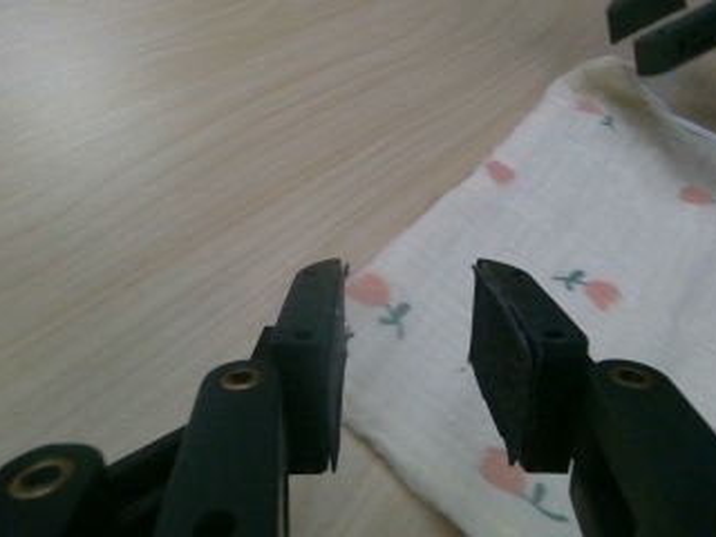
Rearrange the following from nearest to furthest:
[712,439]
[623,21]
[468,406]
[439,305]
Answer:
[712,439]
[468,406]
[439,305]
[623,21]

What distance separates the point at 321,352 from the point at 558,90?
27.6 centimetres

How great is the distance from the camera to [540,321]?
0.08 meters

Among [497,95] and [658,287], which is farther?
[497,95]

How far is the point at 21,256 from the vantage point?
163 millimetres

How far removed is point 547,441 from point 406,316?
10.4 cm

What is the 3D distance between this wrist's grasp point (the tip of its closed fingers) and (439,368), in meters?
0.07

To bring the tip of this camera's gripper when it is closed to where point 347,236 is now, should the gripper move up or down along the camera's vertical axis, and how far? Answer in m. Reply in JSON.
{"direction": "up", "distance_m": 0.021}

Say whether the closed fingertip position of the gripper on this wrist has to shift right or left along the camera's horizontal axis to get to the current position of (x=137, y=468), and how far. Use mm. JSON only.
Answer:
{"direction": "left", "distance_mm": 40}

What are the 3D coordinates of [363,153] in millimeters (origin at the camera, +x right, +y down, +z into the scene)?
(3, -53, 224)

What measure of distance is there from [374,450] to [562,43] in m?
0.30

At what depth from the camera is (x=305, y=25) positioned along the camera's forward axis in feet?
0.90

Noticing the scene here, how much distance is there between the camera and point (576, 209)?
0.762ft

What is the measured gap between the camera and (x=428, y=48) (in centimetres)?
28.6

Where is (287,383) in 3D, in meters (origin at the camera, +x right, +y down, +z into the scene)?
(-0.011, 0.018, 0.075)

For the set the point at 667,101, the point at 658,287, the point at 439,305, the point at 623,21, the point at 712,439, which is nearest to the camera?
the point at 712,439

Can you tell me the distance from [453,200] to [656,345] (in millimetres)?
103

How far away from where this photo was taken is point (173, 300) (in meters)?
0.17

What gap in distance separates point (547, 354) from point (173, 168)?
0.557ft

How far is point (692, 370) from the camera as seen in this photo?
19.2cm

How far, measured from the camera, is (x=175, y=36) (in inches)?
9.61

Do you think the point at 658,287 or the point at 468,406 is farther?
the point at 658,287

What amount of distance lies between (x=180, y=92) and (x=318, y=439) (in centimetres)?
19.6

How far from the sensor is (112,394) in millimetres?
145

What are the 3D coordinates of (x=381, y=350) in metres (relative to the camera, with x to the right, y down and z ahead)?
(0.008, 0.029, 0.170)

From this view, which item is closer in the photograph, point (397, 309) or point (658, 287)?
point (397, 309)

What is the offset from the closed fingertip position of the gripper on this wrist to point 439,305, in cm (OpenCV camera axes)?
(2.0, 0.7, 7.2)
